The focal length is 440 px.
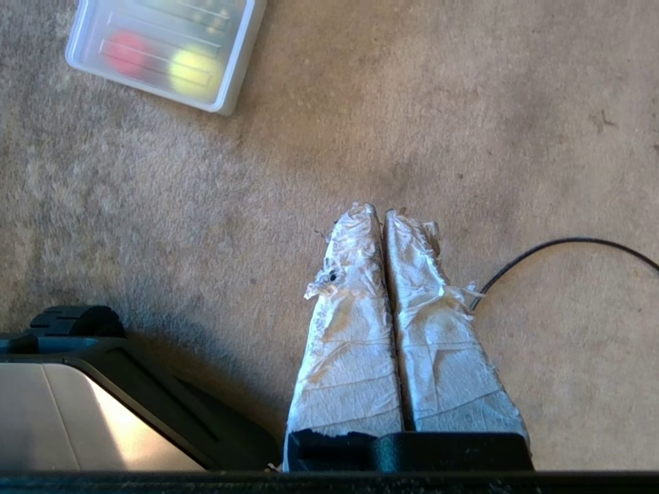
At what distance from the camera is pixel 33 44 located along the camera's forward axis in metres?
0.571

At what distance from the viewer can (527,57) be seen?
54.7 centimetres

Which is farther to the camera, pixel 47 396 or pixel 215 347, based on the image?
pixel 215 347

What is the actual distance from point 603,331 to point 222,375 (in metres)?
0.500

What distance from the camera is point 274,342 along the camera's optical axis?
57.6cm

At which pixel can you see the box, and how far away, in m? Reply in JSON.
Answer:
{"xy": [231, 75], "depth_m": 0.492}

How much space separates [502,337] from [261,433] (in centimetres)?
33.2

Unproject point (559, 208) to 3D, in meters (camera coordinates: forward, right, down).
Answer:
(0.552, 0.292, -0.049)

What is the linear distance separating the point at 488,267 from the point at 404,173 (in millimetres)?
161

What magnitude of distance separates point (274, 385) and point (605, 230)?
1.548 ft

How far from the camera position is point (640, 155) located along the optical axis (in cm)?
54.6

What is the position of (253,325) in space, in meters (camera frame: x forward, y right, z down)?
(0.577, -0.098, 0.102)

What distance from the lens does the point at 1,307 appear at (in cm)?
59.3

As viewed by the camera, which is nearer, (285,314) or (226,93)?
(226,93)

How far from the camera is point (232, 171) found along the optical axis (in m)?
0.568

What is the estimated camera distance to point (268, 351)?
578 mm

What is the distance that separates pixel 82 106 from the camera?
57.2cm
